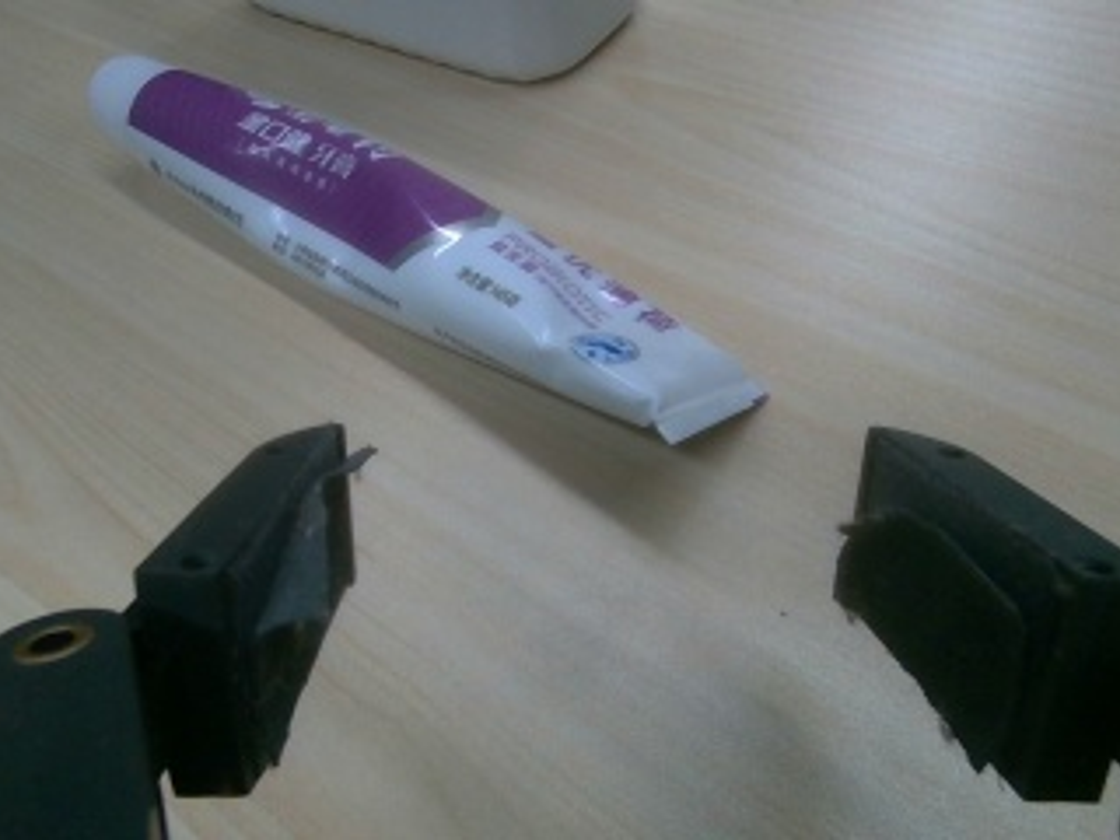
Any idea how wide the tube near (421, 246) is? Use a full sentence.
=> The physical width of the tube near (421, 246) comes out to 3.2cm.
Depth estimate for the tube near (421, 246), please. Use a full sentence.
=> The depth of the tube near (421, 246) is 15.9cm.
